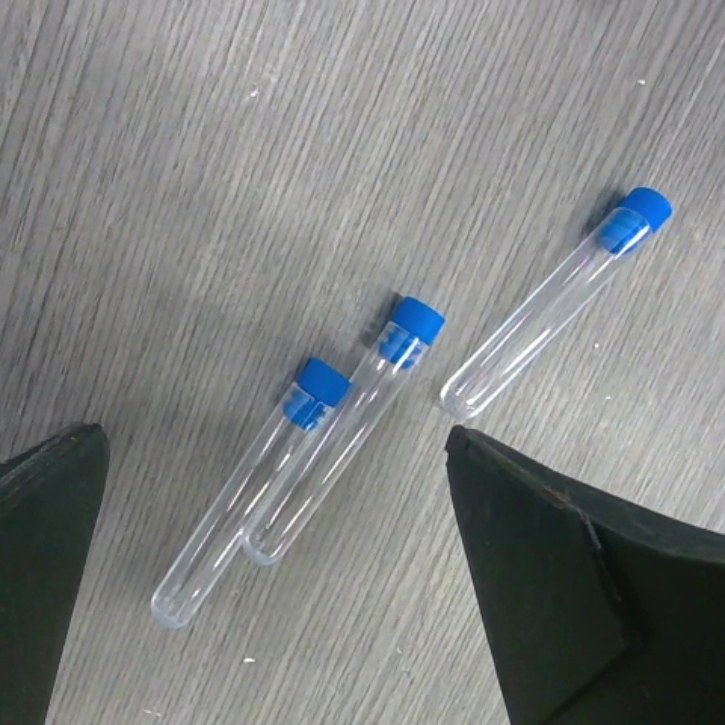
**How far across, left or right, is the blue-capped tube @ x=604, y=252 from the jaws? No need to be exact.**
right 98 millimetres

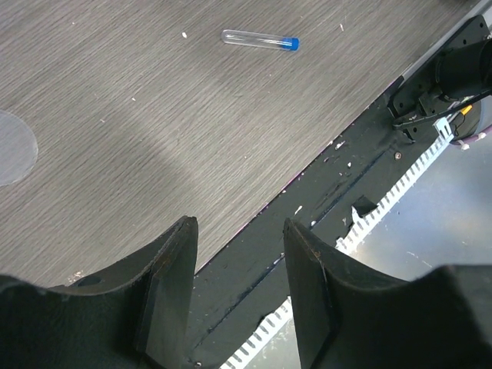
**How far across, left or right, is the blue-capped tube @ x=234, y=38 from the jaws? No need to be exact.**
left 7 millimetres

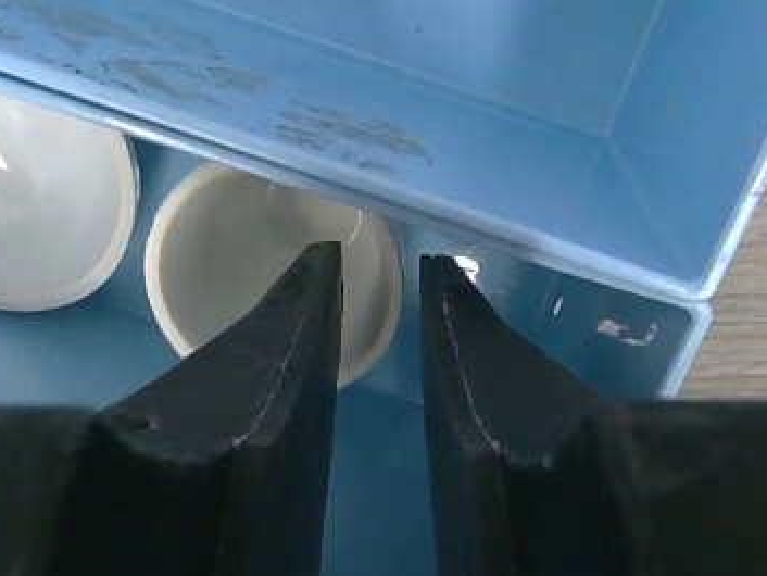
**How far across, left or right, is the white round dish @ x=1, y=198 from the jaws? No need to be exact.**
left 73 millimetres

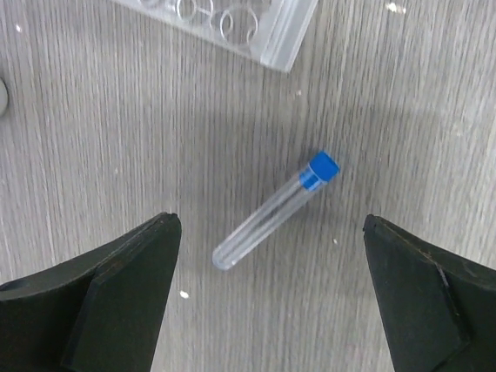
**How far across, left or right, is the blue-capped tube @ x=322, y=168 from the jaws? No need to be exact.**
right 23 millimetres

